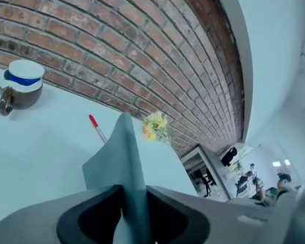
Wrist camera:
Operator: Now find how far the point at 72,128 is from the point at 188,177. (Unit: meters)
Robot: 0.510
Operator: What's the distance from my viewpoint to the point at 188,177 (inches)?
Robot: 19.0
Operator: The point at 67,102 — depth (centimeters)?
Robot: 26.4
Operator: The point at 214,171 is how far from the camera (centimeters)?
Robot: 114.1
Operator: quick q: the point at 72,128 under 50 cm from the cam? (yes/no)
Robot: yes
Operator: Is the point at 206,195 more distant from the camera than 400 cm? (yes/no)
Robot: no
